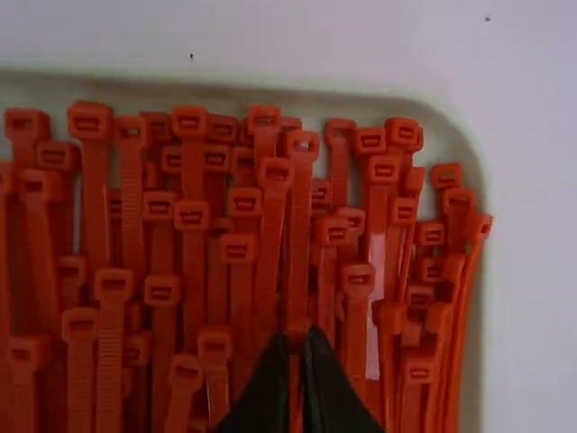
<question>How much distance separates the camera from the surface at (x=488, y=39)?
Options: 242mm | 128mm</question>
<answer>128mm</answer>
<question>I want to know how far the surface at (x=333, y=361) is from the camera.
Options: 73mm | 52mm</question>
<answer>73mm</answer>
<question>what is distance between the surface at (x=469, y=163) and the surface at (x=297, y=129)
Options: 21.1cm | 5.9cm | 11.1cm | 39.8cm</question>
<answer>5.9cm</answer>
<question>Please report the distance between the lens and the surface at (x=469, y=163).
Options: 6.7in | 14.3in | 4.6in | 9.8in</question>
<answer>4.6in</answer>
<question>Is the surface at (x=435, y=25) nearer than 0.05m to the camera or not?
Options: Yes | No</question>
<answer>No</answer>
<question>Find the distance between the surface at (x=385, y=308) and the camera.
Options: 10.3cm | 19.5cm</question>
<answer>10.3cm</answer>
